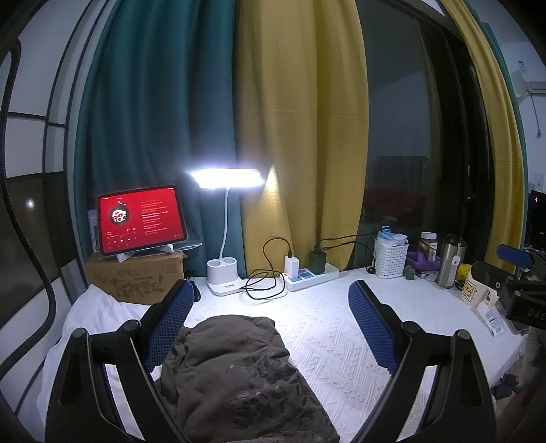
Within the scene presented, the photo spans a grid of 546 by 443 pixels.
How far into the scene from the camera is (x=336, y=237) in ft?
2.113

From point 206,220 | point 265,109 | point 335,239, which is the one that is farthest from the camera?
point 335,239

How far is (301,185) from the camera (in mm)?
582

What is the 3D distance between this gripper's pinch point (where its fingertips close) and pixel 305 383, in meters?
0.261

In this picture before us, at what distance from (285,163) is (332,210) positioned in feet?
0.667

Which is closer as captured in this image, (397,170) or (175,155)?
(175,155)

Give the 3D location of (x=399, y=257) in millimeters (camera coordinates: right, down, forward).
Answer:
(413, 102, 588)

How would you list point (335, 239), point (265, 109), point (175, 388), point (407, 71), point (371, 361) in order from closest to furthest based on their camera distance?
point (175, 388)
point (371, 361)
point (265, 109)
point (335, 239)
point (407, 71)

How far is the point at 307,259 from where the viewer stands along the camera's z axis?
66.8cm

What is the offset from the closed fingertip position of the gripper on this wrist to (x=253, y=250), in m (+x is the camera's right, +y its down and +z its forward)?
(-0.057, 0.040, 0.501)

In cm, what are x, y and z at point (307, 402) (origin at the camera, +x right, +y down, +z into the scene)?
(5.2, 26.5, 22.7)

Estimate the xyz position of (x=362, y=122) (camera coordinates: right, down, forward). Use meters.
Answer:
(0.244, -0.278, 0.481)

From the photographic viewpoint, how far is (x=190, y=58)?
401 millimetres

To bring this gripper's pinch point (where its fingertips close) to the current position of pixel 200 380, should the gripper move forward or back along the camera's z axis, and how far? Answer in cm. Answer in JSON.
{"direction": "forward", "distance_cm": 11.7}

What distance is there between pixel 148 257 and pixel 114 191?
9.89 inches

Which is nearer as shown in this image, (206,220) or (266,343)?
(266,343)

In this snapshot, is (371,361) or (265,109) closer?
(371,361)

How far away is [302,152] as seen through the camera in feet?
1.790

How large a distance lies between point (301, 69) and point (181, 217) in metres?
0.519

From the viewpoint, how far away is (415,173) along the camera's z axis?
88.2 centimetres

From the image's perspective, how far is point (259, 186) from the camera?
0.551 m

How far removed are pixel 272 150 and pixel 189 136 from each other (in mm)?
222

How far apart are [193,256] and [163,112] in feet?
1.398

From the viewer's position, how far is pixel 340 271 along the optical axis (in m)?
0.689

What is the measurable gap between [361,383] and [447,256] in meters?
0.469

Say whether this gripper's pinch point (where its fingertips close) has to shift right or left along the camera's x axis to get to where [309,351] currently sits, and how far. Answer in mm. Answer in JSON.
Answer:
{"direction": "right", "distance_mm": 72}

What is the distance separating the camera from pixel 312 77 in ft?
1.554
